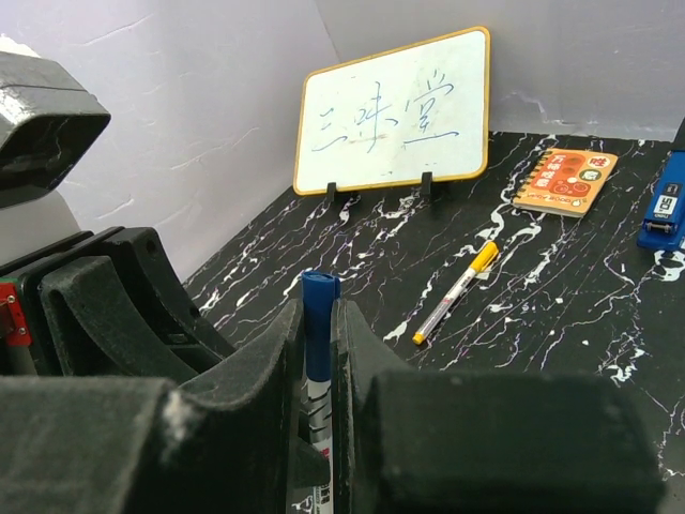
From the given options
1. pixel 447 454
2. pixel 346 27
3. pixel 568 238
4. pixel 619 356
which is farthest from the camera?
pixel 346 27

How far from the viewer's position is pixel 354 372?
0.081 m

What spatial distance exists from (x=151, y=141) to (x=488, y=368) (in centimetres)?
55.1

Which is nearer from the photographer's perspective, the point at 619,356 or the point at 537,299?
the point at 619,356

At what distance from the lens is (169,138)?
631 millimetres

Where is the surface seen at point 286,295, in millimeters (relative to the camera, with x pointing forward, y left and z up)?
(545, 74, -44)

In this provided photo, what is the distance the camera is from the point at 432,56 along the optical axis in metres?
0.583

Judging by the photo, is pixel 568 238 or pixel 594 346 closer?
pixel 594 346

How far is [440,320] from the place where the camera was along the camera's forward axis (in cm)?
42.1

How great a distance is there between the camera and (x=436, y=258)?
484 millimetres

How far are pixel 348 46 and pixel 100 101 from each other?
0.418 m

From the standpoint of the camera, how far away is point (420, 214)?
55.4 centimetres

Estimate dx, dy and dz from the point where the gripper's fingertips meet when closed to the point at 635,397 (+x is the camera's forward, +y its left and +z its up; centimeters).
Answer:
(15.5, -22.1, -8.3)

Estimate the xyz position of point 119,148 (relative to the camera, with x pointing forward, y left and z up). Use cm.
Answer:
(59.2, 31.7, 16.0)

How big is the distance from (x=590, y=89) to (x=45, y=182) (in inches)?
22.97

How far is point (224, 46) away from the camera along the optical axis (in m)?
0.645

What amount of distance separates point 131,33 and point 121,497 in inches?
26.83

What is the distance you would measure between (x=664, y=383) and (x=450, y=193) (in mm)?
326

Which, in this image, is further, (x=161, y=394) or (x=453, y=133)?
(x=453, y=133)

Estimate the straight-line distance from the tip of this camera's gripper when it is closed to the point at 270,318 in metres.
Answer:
0.389

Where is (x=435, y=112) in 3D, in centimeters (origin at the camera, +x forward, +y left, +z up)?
(56.6, -12.4, 19.9)

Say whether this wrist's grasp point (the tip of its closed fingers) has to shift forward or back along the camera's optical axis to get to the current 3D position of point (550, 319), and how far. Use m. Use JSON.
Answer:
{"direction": "forward", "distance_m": 0.225}

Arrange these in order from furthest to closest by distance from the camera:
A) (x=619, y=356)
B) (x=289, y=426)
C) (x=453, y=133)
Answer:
(x=453, y=133) → (x=619, y=356) → (x=289, y=426)

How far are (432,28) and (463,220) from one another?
306 mm

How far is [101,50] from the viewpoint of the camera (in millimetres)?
547

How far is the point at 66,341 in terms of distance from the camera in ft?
0.413

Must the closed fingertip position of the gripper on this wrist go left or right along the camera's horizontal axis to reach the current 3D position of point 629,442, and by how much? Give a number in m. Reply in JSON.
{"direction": "right", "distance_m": 0.029}
